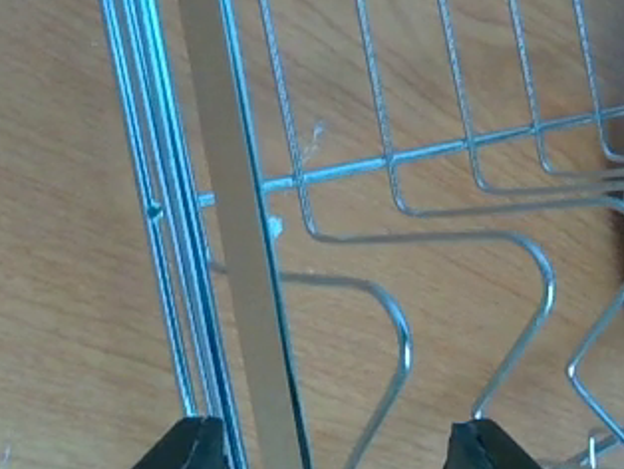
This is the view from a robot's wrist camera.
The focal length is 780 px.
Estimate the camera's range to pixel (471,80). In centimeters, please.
26.5 cm from the camera.

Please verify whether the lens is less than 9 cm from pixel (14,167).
No

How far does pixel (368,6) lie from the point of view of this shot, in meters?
The depth is 0.242 m.

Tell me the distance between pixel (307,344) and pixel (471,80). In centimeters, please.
Close to 10.8 cm.

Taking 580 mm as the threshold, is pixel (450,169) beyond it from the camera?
No

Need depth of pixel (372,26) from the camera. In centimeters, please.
Roughly 24.3 cm.

